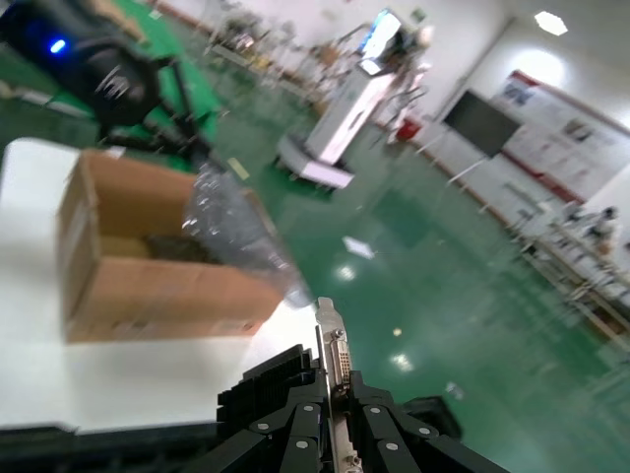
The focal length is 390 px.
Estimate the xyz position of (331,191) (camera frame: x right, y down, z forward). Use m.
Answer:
(0.137, -0.459, 3.747)

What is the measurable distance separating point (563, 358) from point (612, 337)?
2.225 metres

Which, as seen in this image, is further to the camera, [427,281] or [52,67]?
[427,281]

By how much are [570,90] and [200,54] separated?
585.6cm

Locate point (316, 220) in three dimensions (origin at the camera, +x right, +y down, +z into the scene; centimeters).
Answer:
(-0.5, -14.8, 304.3)

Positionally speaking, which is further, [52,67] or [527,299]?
[527,299]

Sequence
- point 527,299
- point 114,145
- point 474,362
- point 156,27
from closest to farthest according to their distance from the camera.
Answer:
point 114,145 → point 156,27 → point 474,362 → point 527,299

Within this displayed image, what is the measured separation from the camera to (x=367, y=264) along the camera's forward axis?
2.937 metres

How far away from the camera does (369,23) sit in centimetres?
661.6

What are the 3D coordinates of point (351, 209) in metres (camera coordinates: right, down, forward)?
(0.330, -0.281, 3.665)

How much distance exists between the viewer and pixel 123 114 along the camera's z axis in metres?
0.362

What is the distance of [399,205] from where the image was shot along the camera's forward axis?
4.643 metres

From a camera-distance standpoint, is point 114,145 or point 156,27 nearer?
point 114,145

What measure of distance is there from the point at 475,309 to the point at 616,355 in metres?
2.751

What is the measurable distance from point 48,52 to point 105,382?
399 mm

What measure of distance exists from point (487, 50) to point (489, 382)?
6.765 meters

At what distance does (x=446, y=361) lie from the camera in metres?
2.476

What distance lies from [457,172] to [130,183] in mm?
7304

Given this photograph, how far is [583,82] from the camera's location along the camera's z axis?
618.1cm

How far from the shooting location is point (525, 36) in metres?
6.773

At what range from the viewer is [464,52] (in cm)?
721.1

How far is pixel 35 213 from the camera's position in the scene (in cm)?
65.8

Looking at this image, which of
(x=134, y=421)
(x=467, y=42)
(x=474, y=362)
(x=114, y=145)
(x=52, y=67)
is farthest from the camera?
(x=467, y=42)
